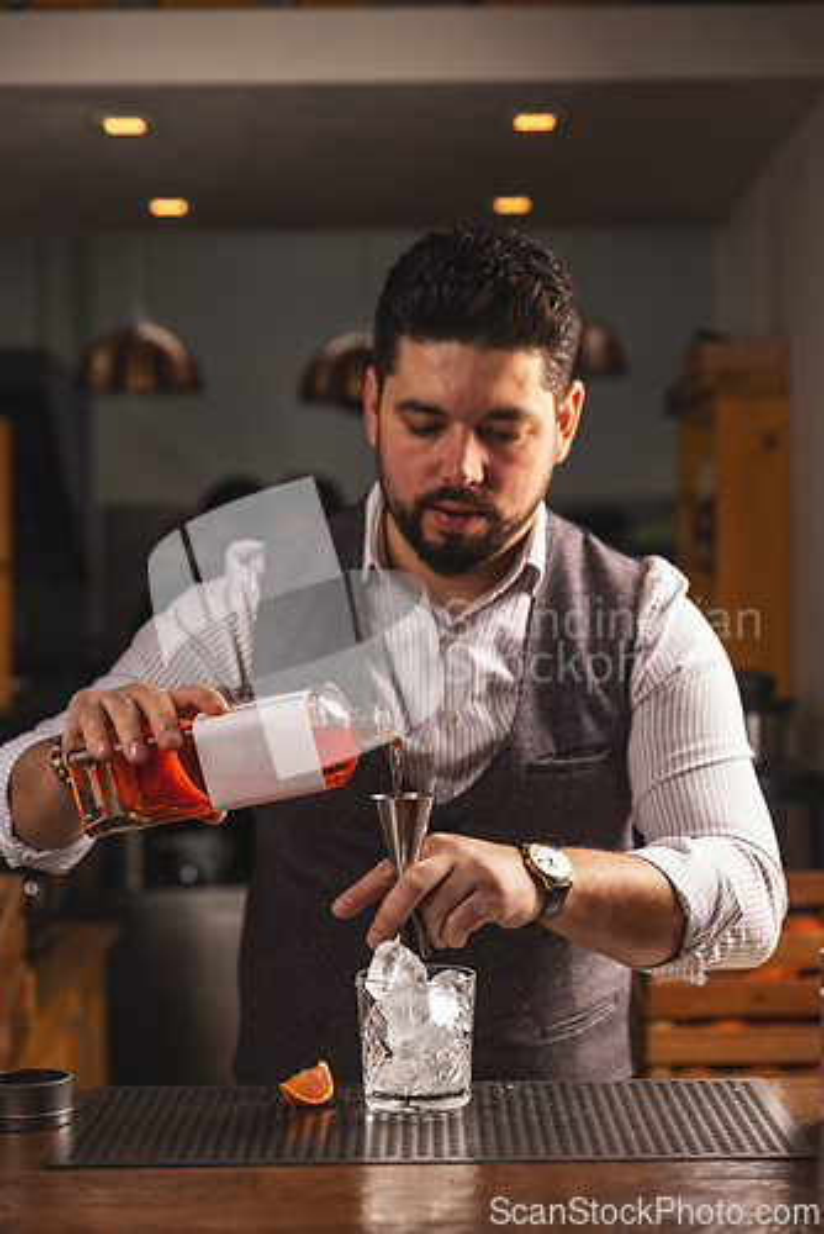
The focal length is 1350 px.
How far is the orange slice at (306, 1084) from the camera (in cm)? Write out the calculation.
Endpoints: (284, 1099), (333, 1077)
Physical span ≈ 4.7 cm
Apparent span = √((333 − 284)² + (1099 − 1077)²) = 54 px
Distance from the camera = focal length × physical span / apparent span = 1350 × 4.7 / 54 = 117.5 cm
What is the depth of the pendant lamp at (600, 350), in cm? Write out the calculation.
Endpoints: (584, 314), (584, 379)
Physical span ≈ 21.5 cm
Apparent span = 379 − 314 = 65 px
Distance from the camera = focal length × physical span / apparent span = 1350 × 21.5 / 65 = 446.5 cm
